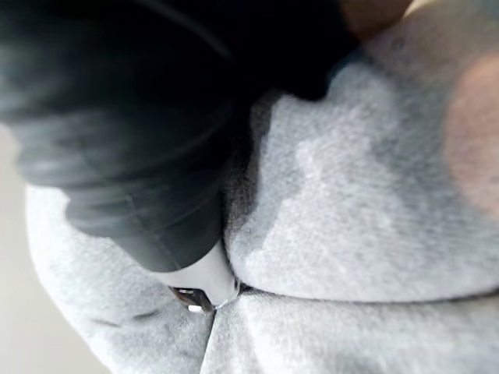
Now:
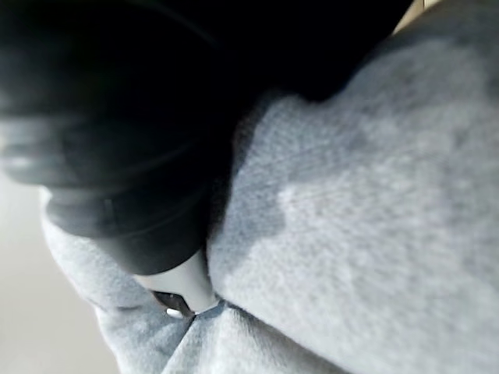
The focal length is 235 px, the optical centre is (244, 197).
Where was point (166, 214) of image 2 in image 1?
on the gripper
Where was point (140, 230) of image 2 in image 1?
on the gripper
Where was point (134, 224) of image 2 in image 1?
on the gripper
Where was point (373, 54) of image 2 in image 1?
on the gripper
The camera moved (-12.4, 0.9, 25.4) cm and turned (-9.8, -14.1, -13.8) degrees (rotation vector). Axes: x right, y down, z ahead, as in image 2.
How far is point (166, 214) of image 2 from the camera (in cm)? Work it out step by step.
Match in image 1: it moves with the camera, so can't triangulate
Depth by eye: about 6.4 cm
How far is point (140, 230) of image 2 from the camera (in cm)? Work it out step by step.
Match in image 1: it moves with the camera, so can't triangulate
Depth by eye: about 6.5 cm
